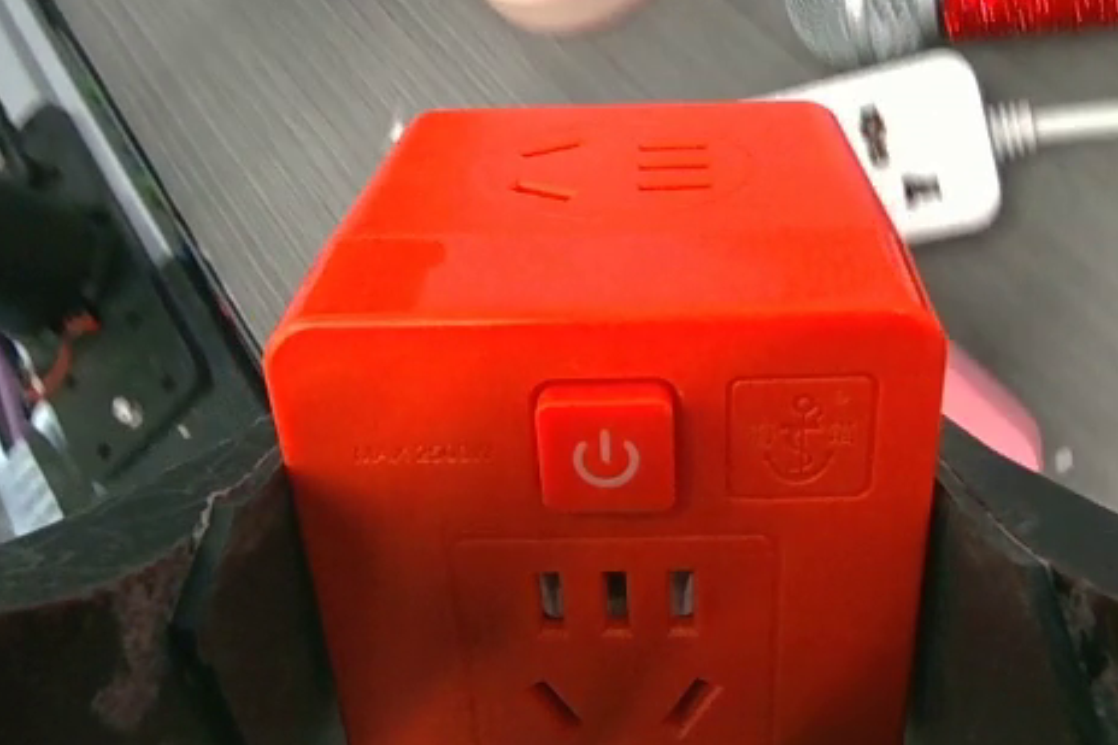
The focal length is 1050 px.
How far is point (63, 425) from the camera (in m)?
0.444
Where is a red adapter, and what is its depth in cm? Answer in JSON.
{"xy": [608, 353], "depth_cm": 8.7}
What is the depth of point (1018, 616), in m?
0.079
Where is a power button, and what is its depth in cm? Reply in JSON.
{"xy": [601, 420], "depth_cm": 8.8}
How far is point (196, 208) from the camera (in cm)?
46.2
